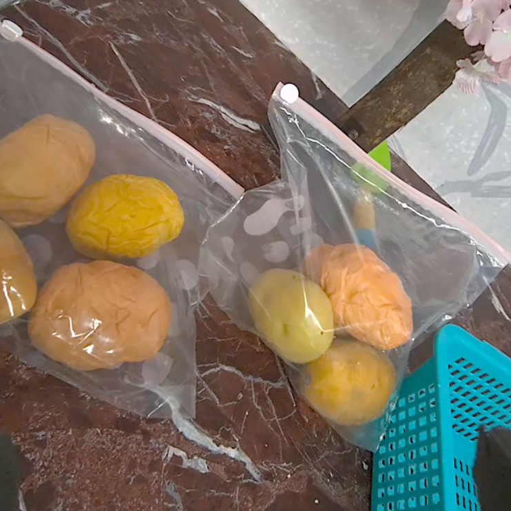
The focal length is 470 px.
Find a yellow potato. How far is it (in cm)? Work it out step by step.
Pixel: (287, 302)
Edges: (258, 280), (326, 348)
Size in pixels = sqrt((326 - 258)^2 + (348 - 280)^2) = 96 px
True size: about 7.1 cm
Depth = focal length * true size / size in pixels = 470 * 7.1 / 96 = 34.8 cm
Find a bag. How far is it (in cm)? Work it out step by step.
Pixel: (342, 265)
Edges: (267, 344), (396, 177)
Size in pixels = sqrt((396 - 267)^2 + (344 - 177)^2) = 211 px
True size: about 18.2 cm
Depth = focal length * true size / size in pixels = 470 * 18.2 / 211 = 40.5 cm
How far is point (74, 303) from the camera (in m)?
0.280
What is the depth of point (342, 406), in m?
0.365
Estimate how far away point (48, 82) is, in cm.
38.6
